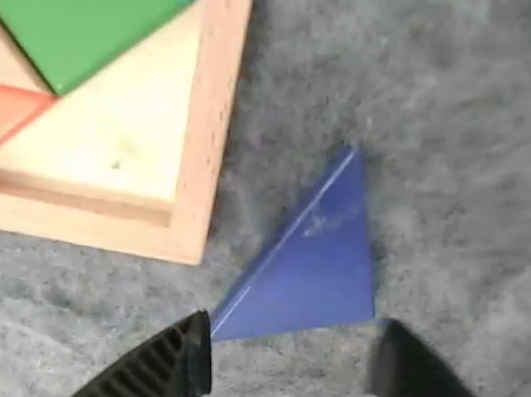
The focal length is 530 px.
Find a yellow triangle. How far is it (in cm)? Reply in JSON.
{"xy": [110, 139], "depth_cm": 13.5}
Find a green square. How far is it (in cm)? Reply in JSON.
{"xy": [71, 14], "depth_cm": 12.2}
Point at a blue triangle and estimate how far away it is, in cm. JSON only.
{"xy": [309, 280], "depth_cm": 14.8}
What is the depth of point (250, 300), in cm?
15.2
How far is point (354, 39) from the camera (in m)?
0.122
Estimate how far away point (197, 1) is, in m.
0.119
